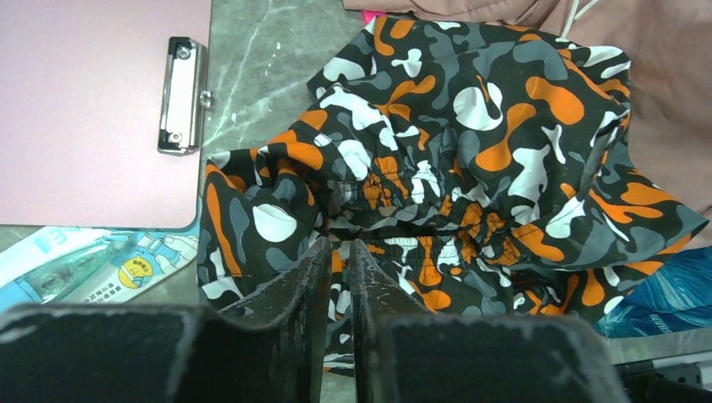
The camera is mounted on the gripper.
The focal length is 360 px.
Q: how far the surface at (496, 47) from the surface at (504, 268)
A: 18.4 cm
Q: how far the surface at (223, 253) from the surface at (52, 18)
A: 23.7 cm
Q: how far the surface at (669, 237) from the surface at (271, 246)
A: 27.0 cm
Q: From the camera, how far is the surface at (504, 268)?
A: 32.1 cm
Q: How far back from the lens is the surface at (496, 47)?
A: 27.3 cm
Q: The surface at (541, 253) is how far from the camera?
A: 26.1 cm
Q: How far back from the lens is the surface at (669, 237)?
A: 25.0 cm
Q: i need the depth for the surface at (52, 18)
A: 27.0 cm
